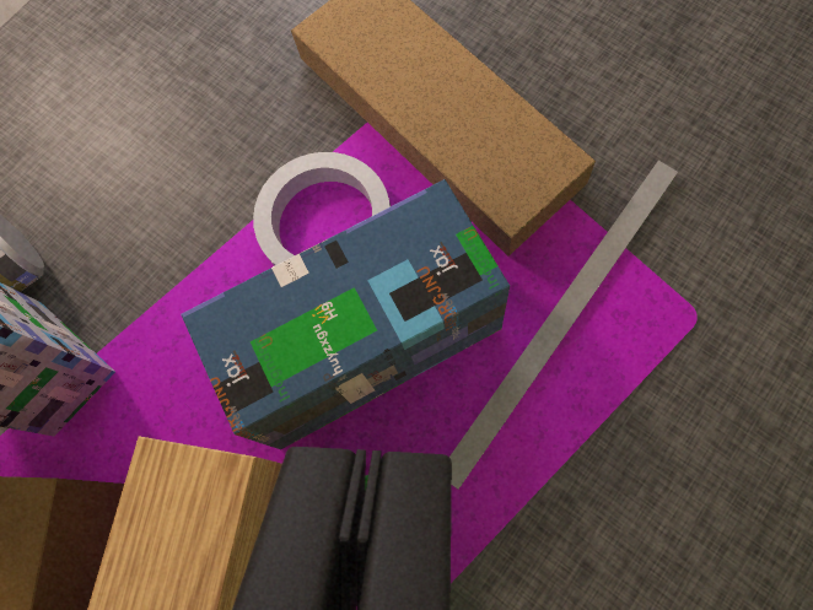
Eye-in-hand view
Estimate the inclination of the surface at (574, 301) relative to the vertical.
About 90 degrees.

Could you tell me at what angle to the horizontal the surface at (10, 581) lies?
About 0 degrees.

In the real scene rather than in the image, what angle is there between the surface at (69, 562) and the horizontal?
About 90 degrees.

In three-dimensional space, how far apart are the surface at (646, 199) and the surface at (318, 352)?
About 28.4 cm.

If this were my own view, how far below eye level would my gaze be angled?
About 73 degrees.

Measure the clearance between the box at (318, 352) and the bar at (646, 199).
About 2.3 cm.

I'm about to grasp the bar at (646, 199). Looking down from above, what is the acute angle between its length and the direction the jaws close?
About 57 degrees.

